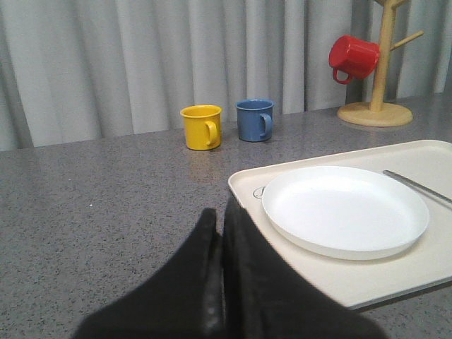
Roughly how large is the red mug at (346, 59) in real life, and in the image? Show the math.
Actual size ~ 9.3 cm
Opposite edges: (329, 54), (374, 68)
Apparent size = sqrt((374 - 329)**2 + (68 - 54)**2) = 47 px
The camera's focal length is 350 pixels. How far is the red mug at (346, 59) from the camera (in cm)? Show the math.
Depth = focal length * actual size / apparent size = 350 * 9.3 / 47 = 69.3 cm
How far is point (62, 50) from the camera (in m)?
0.655
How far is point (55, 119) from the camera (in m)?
0.697
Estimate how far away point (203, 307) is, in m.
0.060
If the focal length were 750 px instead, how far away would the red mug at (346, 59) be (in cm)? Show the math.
Depth = focal length * actual size / apparent size = 750 * 9.3 / 47 = 148.4 cm
